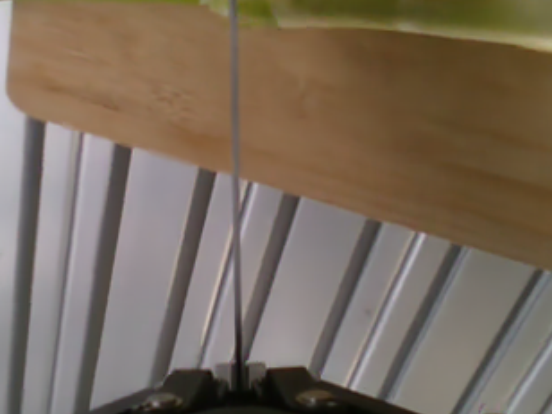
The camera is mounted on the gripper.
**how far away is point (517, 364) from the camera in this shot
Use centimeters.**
The z-distance from the camera to point (517, 364) is 40.3 centimeters.

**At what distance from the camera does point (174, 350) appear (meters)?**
Point (174, 350) lies at roughly 0.426 meters from the camera.

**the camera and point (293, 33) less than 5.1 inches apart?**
Nope.

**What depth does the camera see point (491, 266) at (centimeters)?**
The depth of point (491, 266) is 36.8 centimeters.

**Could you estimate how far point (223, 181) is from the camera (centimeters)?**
Point (223, 181) sits 35.7 centimeters from the camera.

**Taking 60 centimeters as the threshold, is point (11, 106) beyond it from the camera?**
Nope.

